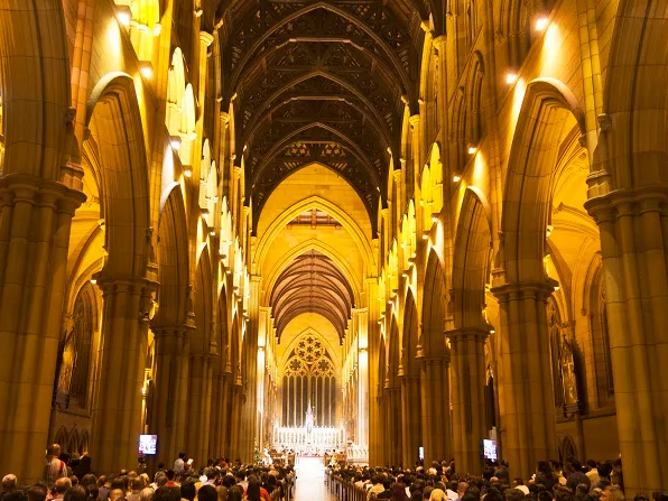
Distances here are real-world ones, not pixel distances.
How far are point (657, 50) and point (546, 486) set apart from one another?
5769 mm

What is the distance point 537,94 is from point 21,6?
25.2 ft

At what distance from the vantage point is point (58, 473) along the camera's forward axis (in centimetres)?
1005

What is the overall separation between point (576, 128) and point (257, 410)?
3196 centimetres

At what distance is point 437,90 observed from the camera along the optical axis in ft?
70.8

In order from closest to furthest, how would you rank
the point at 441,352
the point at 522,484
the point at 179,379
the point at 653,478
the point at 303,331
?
the point at 653,478, the point at 522,484, the point at 179,379, the point at 441,352, the point at 303,331

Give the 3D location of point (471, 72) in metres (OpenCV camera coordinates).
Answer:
(3.37, -4.36, 17.03)

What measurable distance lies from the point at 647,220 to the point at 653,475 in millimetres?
2922

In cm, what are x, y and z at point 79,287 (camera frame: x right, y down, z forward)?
(-918, 135, 2467)

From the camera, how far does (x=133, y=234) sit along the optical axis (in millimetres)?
12391

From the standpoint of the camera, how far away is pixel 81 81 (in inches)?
346

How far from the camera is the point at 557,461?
39.2ft

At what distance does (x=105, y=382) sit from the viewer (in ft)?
39.1

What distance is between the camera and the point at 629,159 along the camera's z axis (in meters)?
8.33

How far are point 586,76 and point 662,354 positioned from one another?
373 cm

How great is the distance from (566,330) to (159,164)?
657 inches

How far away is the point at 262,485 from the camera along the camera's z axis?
14.4 metres

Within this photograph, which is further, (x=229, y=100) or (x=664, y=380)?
(x=229, y=100)

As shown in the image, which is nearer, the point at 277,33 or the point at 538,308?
the point at 538,308

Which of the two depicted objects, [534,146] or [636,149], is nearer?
[636,149]

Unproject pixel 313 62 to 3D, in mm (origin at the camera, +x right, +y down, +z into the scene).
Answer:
(-936, -8523, 31589)

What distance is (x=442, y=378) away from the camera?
20.7m

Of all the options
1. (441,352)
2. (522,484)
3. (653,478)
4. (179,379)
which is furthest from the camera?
(441,352)
